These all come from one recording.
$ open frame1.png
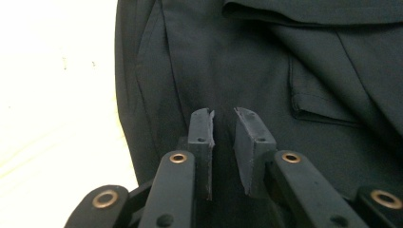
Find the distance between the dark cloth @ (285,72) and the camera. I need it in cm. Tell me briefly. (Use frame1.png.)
Looks like 15.0 cm.
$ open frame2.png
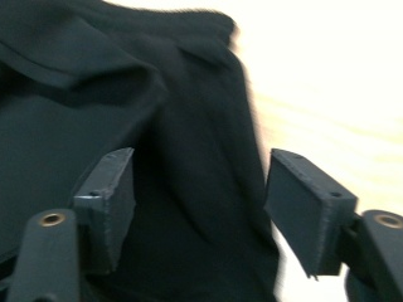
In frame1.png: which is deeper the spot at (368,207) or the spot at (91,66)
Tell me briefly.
the spot at (91,66)
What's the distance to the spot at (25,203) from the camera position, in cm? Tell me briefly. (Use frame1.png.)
Approximately 11.6 cm.
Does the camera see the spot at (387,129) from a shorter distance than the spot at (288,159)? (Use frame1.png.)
No.
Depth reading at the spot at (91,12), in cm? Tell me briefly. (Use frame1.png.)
It's about 20.3 cm away.
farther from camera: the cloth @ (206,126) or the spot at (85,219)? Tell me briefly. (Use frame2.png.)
It's the cloth @ (206,126).
